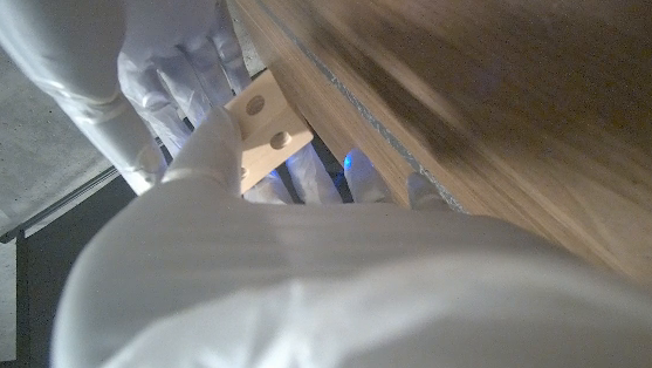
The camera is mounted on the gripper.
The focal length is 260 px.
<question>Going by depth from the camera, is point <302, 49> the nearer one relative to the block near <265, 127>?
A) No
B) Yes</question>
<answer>A) No</answer>
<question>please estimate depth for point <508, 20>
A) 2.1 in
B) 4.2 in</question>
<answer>B) 4.2 in</answer>
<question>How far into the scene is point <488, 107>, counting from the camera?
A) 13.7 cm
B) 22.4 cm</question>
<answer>A) 13.7 cm</answer>
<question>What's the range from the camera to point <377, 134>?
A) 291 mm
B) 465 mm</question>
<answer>A) 291 mm</answer>
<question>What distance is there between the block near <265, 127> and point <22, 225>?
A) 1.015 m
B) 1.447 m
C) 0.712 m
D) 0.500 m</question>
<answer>A) 1.015 m</answer>
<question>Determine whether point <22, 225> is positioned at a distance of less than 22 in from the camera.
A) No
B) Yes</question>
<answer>A) No</answer>
